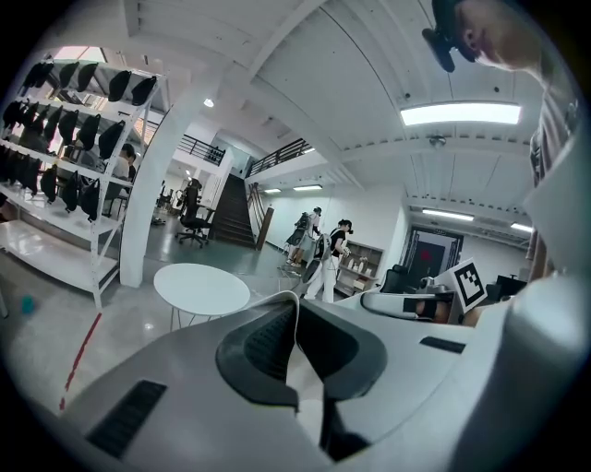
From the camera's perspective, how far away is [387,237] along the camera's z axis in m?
2.70

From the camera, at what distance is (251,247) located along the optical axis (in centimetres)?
388.8

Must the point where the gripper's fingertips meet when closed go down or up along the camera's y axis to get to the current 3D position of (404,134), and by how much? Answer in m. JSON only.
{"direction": "up", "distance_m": 1.528}

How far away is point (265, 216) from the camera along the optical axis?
12.964ft

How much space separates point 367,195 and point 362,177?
0.48 m

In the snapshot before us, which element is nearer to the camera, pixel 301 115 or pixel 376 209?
pixel 301 115

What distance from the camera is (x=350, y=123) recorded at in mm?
1731

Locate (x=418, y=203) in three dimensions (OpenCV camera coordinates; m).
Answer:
(3.284, -0.816, 2.952)

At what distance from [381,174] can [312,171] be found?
65.95 inches

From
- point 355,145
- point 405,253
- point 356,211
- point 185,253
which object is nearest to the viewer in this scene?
point 185,253

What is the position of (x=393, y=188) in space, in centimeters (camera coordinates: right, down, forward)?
(231.9, -106.8, 279.5)

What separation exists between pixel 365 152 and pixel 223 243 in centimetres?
360.2

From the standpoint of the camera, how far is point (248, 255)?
9.751ft

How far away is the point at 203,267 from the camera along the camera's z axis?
32.71 inches

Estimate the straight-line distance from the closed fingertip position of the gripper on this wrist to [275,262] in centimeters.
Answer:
323.3

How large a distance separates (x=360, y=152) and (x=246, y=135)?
6.77m

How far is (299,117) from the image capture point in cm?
181.0

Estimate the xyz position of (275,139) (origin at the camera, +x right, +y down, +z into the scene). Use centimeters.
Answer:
(-111.9, -556.0, 728.1)

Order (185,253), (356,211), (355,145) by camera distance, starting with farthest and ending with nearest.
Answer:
(356,211), (355,145), (185,253)

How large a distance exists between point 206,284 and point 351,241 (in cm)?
316.1

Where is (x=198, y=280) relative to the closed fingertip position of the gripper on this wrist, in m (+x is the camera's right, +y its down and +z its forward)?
(-0.537, 0.204, 0.549)

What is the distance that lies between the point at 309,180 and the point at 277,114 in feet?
9.23

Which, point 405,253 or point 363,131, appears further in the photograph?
point 405,253

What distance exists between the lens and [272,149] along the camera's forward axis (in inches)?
292.14

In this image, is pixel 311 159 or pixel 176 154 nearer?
pixel 311 159

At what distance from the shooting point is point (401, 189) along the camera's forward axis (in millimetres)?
2669

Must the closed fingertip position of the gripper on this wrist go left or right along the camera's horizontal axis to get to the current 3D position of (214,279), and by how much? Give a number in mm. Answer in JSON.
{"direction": "left", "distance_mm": 483}
